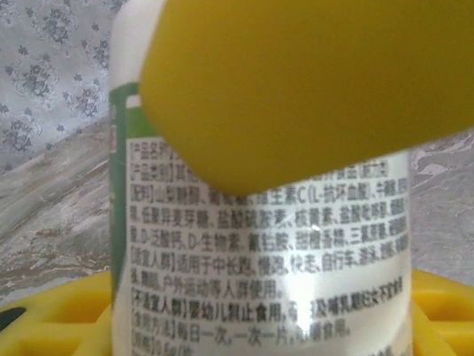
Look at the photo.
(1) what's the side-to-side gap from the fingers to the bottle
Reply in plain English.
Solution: Looks like 0.004 m to the right.
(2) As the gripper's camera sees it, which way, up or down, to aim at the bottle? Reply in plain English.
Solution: Shift up, then it points at the bottle.
